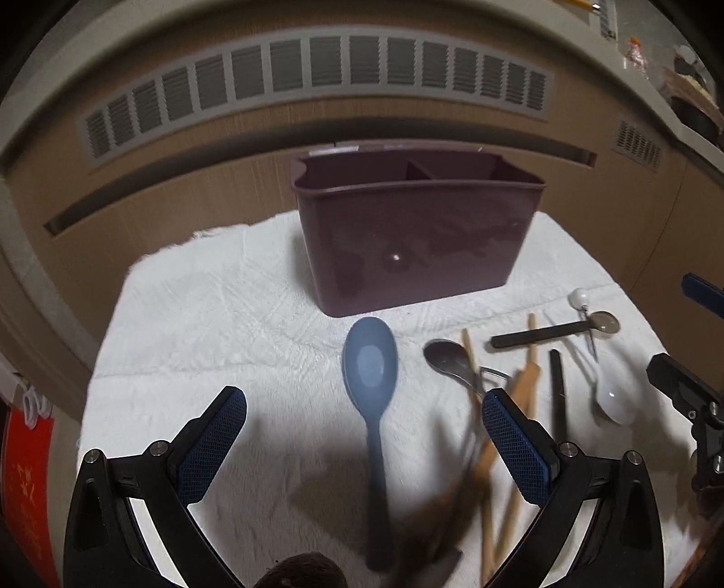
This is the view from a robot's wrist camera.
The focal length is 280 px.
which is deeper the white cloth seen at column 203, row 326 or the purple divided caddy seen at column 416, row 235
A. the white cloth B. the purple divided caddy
A. the white cloth
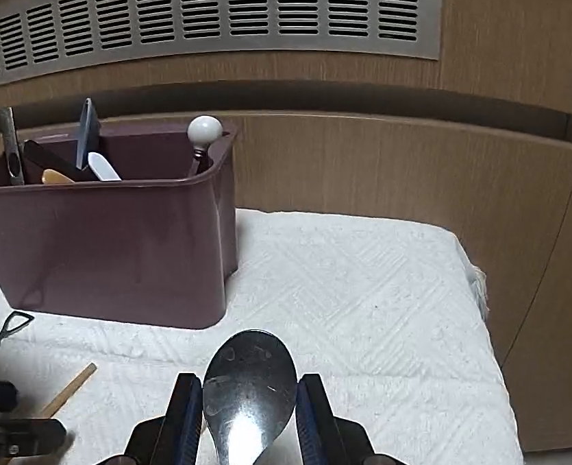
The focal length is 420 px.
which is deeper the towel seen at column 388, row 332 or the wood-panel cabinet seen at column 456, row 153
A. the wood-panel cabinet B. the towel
A. the wood-panel cabinet
